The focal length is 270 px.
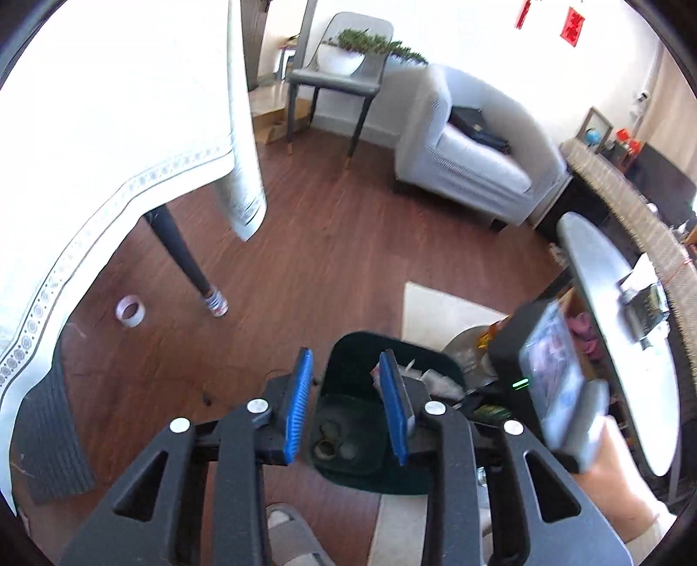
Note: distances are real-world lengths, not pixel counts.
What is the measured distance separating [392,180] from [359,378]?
105.6cm

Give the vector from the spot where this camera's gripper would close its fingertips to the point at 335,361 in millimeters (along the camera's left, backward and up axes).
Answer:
(18, -307, -87)

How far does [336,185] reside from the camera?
1.11 meters

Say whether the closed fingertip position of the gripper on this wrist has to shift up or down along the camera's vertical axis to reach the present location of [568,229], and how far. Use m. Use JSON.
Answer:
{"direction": "up", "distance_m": 0.119}

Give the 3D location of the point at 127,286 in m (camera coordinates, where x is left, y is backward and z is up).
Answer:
(0.660, -0.611, 0.007)

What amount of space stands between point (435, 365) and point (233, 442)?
0.40 m

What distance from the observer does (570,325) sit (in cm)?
30.1

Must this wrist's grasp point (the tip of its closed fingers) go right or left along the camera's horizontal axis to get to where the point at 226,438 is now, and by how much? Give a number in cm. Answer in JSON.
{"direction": "left", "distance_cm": 3.6}

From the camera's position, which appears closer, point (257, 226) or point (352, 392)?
point (257, 226)

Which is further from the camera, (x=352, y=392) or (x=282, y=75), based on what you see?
(x=282, y=75)

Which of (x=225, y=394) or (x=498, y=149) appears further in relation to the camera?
(x=498, y=149)

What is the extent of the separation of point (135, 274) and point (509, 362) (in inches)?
35.84

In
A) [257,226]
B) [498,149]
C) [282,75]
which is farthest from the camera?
[282,75]

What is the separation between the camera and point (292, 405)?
0.08m

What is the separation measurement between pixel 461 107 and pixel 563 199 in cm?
84.1

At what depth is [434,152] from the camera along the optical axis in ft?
3.00

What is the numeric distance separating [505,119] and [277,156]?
1.21 metres

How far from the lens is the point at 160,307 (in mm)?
609

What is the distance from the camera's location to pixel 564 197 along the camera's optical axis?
1.17 metres

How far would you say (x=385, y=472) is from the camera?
47.6 centimetres

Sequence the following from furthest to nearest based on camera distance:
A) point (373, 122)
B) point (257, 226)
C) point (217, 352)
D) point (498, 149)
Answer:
point (373, 122) → point (498, 149) → point (217, 352) → point (257, 226)

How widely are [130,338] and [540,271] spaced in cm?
175.0

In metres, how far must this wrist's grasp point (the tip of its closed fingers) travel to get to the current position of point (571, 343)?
0.17

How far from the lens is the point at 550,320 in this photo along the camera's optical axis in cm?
14.8

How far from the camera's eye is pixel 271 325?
0.67 meters

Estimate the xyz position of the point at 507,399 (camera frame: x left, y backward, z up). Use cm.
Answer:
(-9.9, -13.3, -6.9)

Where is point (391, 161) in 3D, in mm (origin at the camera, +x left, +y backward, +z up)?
(-258, -1396, 725)
